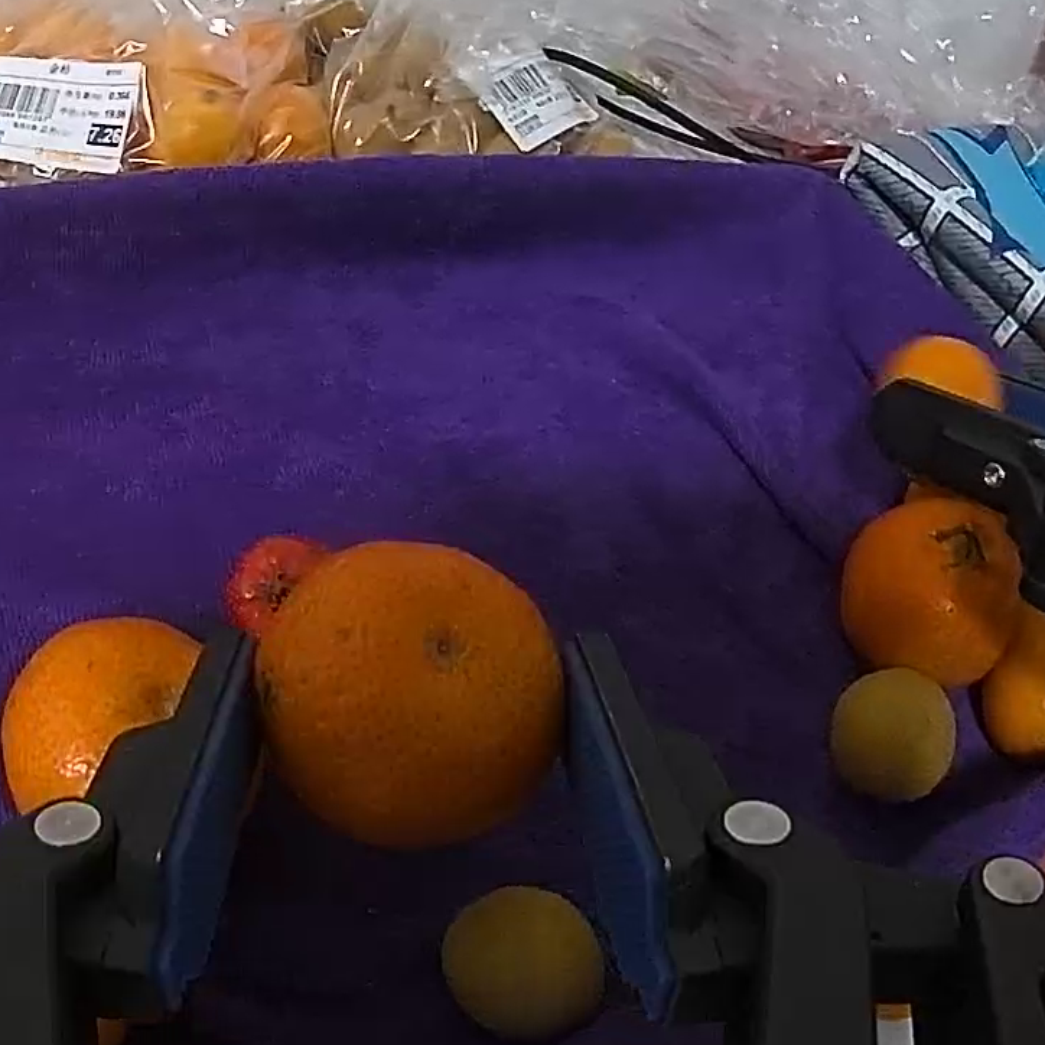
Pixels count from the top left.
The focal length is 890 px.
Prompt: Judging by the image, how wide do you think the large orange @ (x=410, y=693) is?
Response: 3.7 centimeters

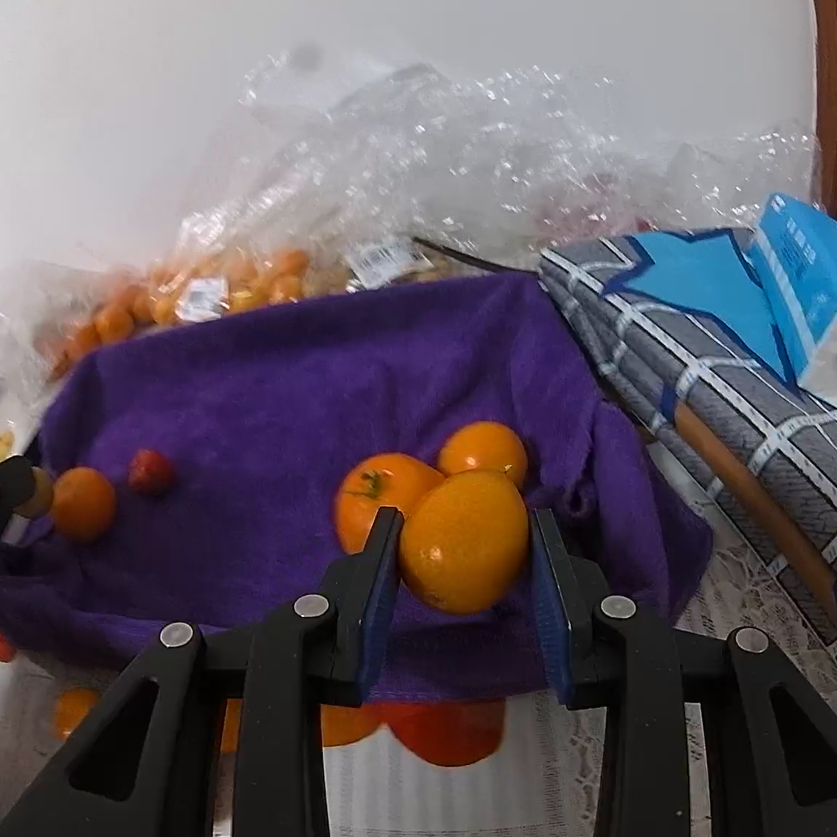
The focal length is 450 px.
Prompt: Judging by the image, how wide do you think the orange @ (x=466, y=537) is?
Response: 3.0 centimeters

